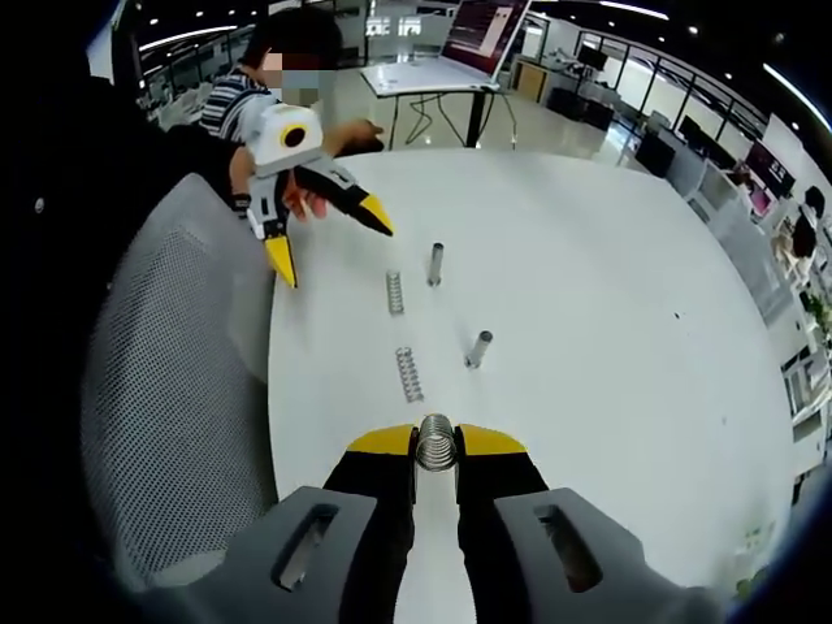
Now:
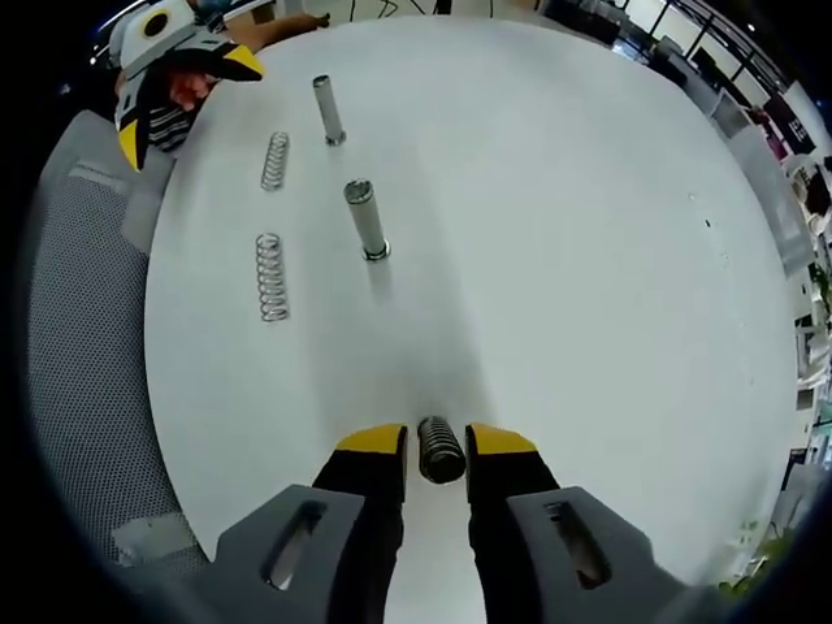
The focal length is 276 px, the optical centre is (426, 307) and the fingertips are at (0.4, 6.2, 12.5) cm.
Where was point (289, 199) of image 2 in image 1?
[410, 323]
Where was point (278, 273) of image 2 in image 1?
[413, 373]
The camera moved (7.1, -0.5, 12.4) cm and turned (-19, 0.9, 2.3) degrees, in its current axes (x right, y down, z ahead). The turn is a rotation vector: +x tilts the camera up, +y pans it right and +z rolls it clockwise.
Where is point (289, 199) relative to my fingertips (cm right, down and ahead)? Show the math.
Same point in image 1: (410, 323)
Lens distortion: too large to triangulate
Depth ≈ 16.1 cm
Right of the camera ≈ -9.4 cm
Down from the camera ≈ -7.3 cm
From the fingertips = (right, down, depth) − fingertips = (-9.4, -7.3, 16.1) − (0.4, 6.2, 12.5) = (-9.8, -13.5, 3.6) cm
If I closed now, would that point be between the fingertips? no
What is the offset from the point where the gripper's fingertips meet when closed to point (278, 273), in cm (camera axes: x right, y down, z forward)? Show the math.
Same point in image 1: (413, 373)
Lens distortion: too large to triangulate
Depth ≈ 14.8 cm
Right of the camera ≈ -8.9 cm
Down from the camera ≈ -2.0 cm
From the fingertips = (right, down, depth) − fingertips = (-8.9, -2.0, 14.8) − (0.4, 6.2, 12.5) = (-9.3, -8.2, 2.3) cm
If I closed now, would that point be between the fingertips? no
